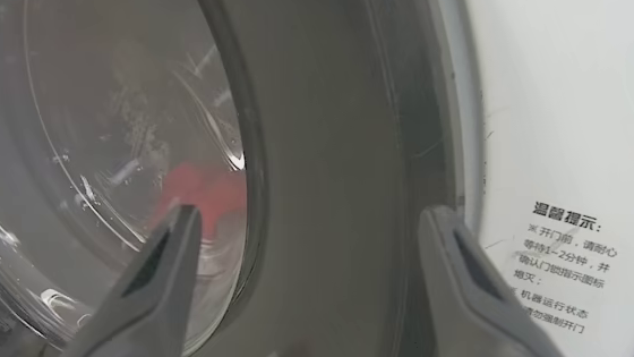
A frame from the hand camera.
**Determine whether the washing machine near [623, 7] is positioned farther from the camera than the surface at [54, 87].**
No

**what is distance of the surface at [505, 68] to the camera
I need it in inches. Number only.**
7.0

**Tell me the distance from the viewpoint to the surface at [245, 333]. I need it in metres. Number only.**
0.230

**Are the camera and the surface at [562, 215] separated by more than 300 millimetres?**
No

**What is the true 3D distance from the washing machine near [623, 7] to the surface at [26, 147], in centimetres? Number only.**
39.3

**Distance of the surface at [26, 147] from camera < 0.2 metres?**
No

